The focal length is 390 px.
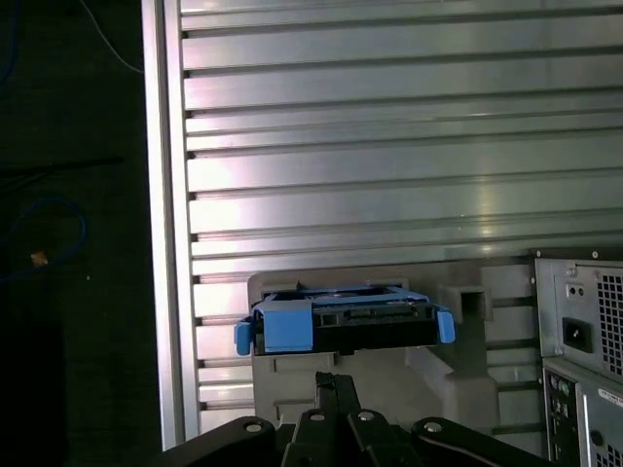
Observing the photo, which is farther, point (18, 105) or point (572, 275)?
point (18, 105)

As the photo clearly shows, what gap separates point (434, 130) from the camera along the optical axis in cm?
36.9

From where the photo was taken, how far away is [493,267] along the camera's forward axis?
0.365m

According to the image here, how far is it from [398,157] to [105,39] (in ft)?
4.021

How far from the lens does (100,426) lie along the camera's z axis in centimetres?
114.5

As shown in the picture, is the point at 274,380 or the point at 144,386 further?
the point at 144,386

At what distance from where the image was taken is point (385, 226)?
0.367 m

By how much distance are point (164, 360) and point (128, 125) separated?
103.4 cm

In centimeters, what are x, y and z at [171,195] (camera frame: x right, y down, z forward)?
(-13.7, -4.2, 37.5)

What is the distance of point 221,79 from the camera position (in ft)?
1.216

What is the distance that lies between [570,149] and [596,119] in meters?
0.039

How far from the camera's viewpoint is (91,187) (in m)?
1.173

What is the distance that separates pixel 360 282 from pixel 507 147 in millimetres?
194

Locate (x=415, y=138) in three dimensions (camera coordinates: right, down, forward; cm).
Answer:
(9.9, -9.6, 36.9)

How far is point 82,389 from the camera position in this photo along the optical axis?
3.766ft

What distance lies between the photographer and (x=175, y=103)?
369 millimetres

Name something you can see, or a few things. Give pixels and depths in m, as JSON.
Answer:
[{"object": "disk", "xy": [341, 326], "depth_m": 0.209}, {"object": "holder", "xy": [468, 302], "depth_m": 0.342}, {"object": "case", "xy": [584, 341], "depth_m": 0.314}]

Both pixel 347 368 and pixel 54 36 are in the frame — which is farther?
pixel 54 36
